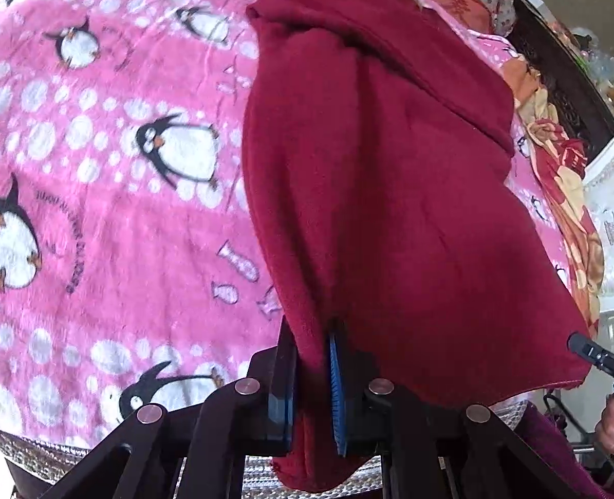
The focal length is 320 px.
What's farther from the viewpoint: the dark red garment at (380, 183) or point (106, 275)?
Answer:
The dark red garment at (380, 183)
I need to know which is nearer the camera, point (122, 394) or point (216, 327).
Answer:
Point (122, 394)
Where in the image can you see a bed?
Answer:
(57, 203)
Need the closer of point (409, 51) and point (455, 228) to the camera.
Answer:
Point (455, 228)
